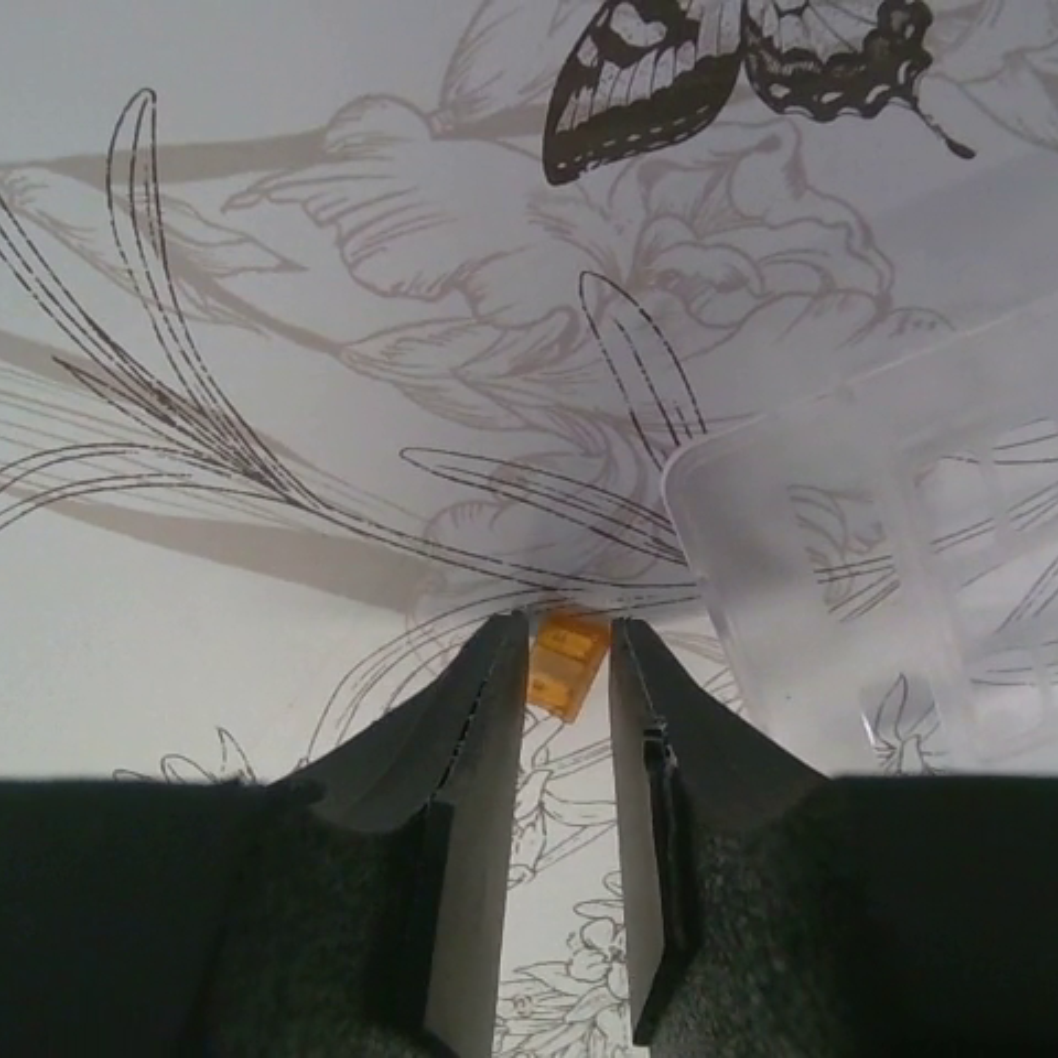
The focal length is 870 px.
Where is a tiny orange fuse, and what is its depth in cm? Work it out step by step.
Pixel: (574, 653)
Edge pixels: (546, 711), (579, 613)
Size in the image = √((579 − 546)² + (711 − 613)²) = 103 px
Real size ≈ 1.9 cm
Depth = focal length × real size / size in the image = 870 × 1.9 / 103 = 16.0 cm
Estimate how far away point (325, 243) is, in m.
0.135
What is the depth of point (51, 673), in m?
0.156
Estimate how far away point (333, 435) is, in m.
0.144
